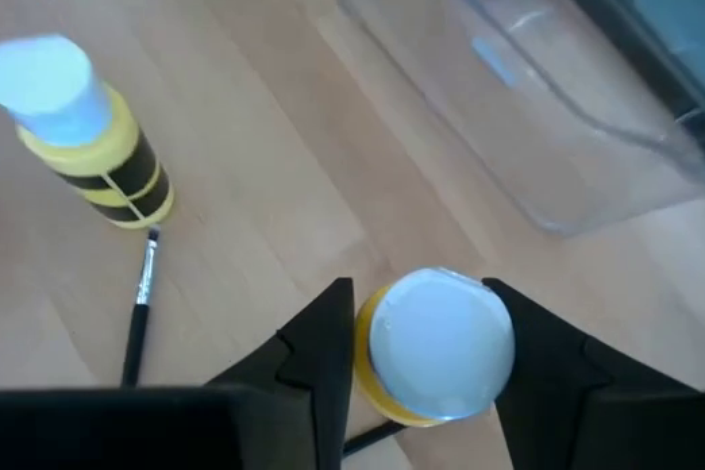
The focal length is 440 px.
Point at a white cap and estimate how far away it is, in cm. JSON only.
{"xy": [38, 77], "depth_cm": 12.4}
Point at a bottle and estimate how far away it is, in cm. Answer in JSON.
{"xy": [77, 127], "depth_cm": 13.5}
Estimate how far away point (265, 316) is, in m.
0.211
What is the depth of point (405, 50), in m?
0.280
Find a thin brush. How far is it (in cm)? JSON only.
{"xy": [146, 278], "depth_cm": 20.1}
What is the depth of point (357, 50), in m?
0.272
